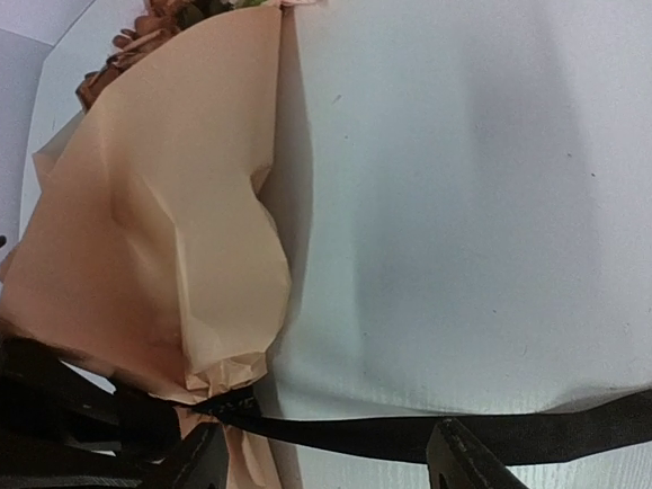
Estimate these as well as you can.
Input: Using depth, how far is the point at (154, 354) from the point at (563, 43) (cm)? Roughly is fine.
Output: 25 cm
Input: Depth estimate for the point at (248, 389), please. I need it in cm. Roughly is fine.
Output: 19 cm
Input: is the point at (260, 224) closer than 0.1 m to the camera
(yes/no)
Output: No
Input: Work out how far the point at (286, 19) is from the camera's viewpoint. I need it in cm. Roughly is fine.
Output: 23 cm
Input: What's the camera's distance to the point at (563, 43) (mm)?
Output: 141 mm
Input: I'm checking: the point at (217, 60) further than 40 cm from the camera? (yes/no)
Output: No
